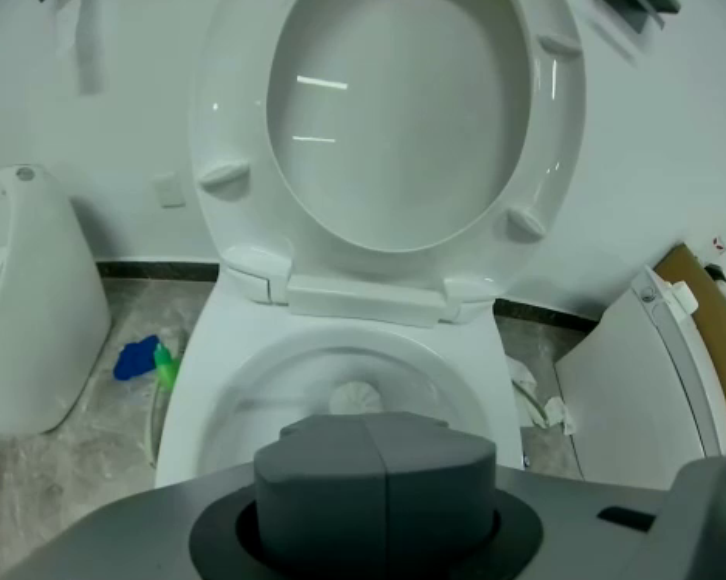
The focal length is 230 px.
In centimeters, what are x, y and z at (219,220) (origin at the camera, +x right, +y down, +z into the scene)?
(-14.0, -7.3, 21.0)

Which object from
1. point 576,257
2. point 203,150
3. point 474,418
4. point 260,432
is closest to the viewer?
point 203,150

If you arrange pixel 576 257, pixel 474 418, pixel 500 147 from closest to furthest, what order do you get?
pixel 500 147, pixel 474 418, pixel 576 257

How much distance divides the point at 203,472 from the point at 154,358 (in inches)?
25.38

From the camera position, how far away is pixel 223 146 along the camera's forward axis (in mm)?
173

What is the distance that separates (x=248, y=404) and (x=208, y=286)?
2.327 feet

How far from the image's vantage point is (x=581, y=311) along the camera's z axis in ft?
2.864

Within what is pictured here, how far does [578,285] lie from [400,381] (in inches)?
37.35

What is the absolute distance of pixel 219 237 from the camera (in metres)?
0.216

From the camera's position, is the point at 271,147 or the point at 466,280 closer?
the point at 271,147

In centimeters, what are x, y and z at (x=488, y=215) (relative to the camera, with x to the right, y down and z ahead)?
(11.8, -7.4, 20.8)

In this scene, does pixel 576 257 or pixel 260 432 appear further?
pixel 576 257

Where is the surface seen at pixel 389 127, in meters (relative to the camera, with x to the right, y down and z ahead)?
(0.025, -0.163, 0.216)

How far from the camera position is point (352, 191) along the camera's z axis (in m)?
0.239

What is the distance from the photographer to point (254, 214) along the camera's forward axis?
21.6 cm

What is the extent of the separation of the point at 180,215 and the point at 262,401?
25.90 inches

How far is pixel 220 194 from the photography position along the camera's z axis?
0.199m

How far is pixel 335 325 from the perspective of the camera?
0.871ft

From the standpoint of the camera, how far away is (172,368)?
0.363 meters

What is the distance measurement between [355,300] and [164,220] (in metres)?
0.747

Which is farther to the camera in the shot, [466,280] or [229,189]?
[466,280]

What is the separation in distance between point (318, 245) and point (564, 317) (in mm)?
1188

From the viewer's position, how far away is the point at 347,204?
24.2 cm
